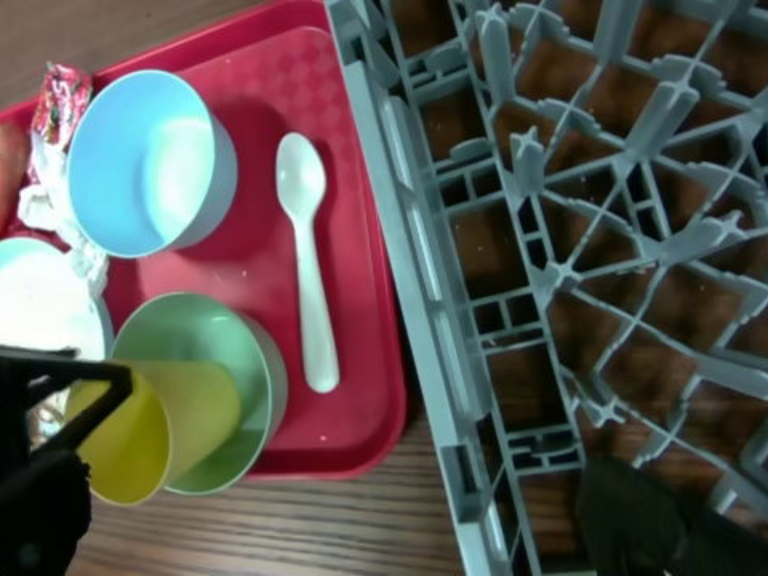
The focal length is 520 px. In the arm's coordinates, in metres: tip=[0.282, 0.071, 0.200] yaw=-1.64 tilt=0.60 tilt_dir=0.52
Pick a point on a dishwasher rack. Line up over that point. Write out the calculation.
Dishwasher rack: at (594, 240)
Where the gripper would land: (436, 394)
Gap right in the picture ≈ 0.064 m
Gap up in the picture ≈ 0.068 m
Picture right, in the arm's axes = (cos(yaw), sin(yaw)) = (cos(-1.64), sin(-1.64)) = (-0.069, -0.998)
Picture up, in the arm's axes = (-sin(yaw), cos(yaw)) = (0.998, -0.069)
Move = gap right · picture right + gap up · picture up = 0.064 · (-0.069, -0.998) + 0.068 · (0.998, -0.069) = (0.063, -0.069) m
Goal = tip + move = (0.282, 0.071) + (0.063, -0.069) = (0.345, 0.002) m
Distance to move = √(0.063² + (-0.069)²) = 0.093 m
Lined up to begin with (within 0.02 m)? 0.093 ≥ 0.02, so no
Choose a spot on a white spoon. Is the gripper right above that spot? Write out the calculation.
White spoon: at (308, 272)
Where the gripper would land: (436, 394)
Gap right in the picture ≈ -0.092 m
Gap up in the picture ≈ 0.056 m
Picture right, in the arm's axes = (cos(yaw), sin(yaw)) = (cos(-1.64), sin(-1.64)) = (-0.069, -0.998)
Picture up, in the arm's axes = (-sin(yaw), cos(yaw)) = (0.998, -0.069)
Move = gap right · picture right + gap up · picture up = -0.092 · (-0.069, -0.998) + 0.056 · (0.998, -0.069) = (0.062, 0.088) m
Goal = tip + move = (0.282, 0.071) + (0.062, 0.088) = (0.344, 0.159) m
Distance to move = √(0.062² + 0.088²) = 0.108 m
Lined up (within 0.02 m)? 0.108 ≥ 0.02, so no
